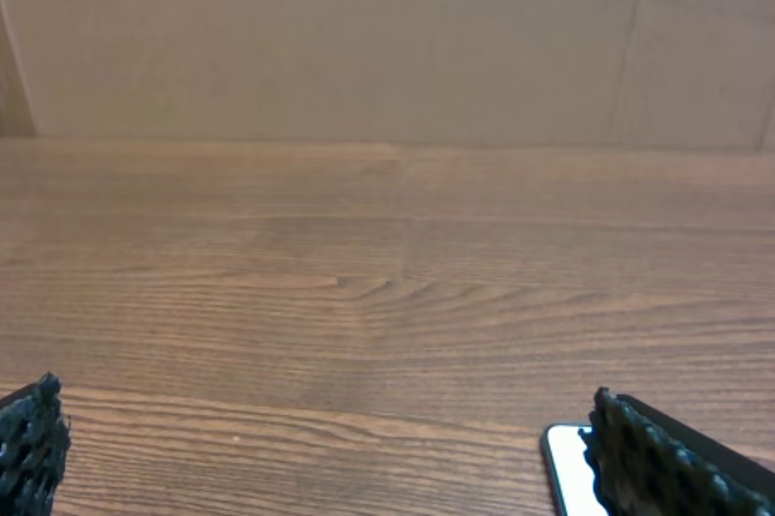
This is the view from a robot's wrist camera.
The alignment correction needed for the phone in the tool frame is 0.111m to the right and 0.149m down.
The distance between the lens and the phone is 0.267m.
